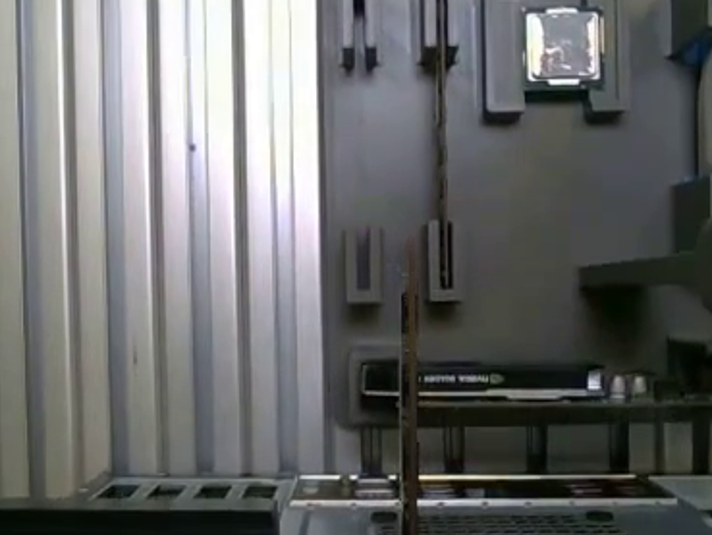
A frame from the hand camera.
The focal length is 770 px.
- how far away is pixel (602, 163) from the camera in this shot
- 0.35 meters
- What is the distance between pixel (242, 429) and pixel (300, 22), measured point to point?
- 0.19 meters
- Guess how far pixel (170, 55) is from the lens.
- 0.36 meters
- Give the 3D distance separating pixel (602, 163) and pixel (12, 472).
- 0.31 meters
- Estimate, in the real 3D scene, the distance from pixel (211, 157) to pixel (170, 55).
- 0.05 meters
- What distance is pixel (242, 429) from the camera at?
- 0.35 meters
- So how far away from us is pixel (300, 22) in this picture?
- 0.36 meters
